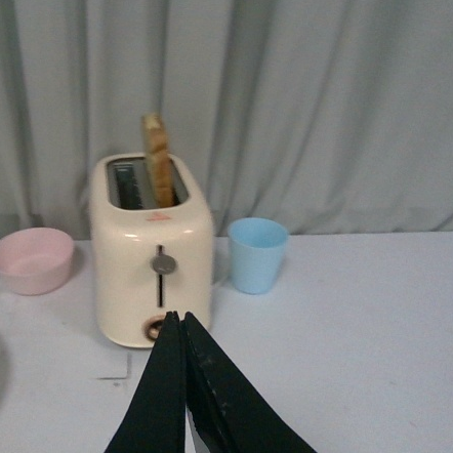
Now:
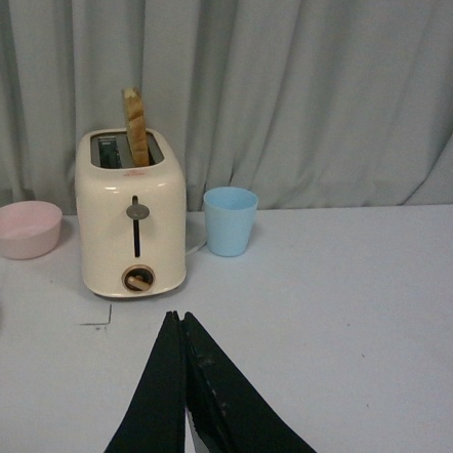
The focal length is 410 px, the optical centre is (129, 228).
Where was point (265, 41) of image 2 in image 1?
[301, 61]
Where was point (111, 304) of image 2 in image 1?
[129, 353]
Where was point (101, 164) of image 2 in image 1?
[119, 198]
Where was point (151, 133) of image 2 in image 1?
[172, 161]
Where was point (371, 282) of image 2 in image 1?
[412, 327]
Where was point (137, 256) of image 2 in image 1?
[160, 306]
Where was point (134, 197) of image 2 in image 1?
[159, 246]
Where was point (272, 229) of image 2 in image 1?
[299, 259]
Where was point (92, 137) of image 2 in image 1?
[108, 164]
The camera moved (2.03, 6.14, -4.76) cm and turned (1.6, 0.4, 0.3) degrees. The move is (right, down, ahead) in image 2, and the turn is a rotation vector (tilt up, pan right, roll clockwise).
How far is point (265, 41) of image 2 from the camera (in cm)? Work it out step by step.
In image 1: (301, 61)
Lens distortion: small
With the camera's turn undone = (301, 61) rotated by (-1.6, -0.4, -0.3) degrees = (295, 74)
Parallax in y = 74 − 41 = 33 px
Pixels from centre = 74 − 228 = -154 px
Depth = (focal length × move down − pixels from centre × move ahead) ÷ parallax = (410 × 6.14 − (-154) × (-4.76)) ÷ 33 = (2517.4 − 733.04) ÷ 33 = 1784.36 ÷ 33 = 54.1 cm
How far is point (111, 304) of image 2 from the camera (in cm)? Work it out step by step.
In image 1: (129, 353)
Lens distortion: small
With the camera's turn undone = (129, 353) rotated by (-1.6, -0.4, -0.3) degrees = (127, 366)
Parallax in y = 366 − 304 = 62 px
Pixels from centre = 366 − 228 = 138 px
Depth = (focal length × move down − pixels from centre × move ahead) ÷ parallax = (410 × 6.14 − 138 × (-4.76)) ÷ 62 = (2517.4 − (-656.88)) ÷ 62 = 3174.28 ÷ 62 = 51.2 cm
